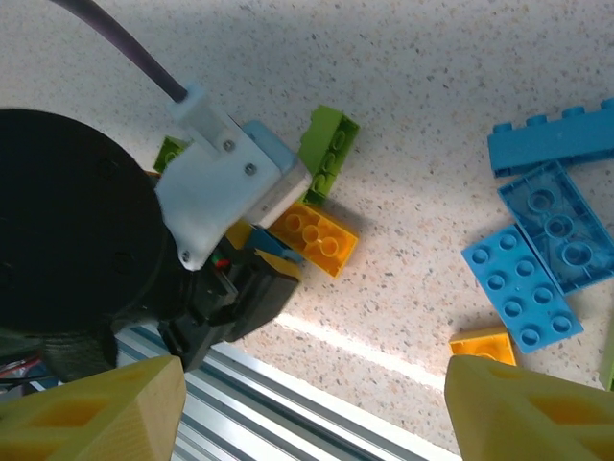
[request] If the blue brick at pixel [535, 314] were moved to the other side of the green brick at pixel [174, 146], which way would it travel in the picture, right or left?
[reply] left
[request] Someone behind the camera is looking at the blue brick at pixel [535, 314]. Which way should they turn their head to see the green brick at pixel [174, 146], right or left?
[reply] left
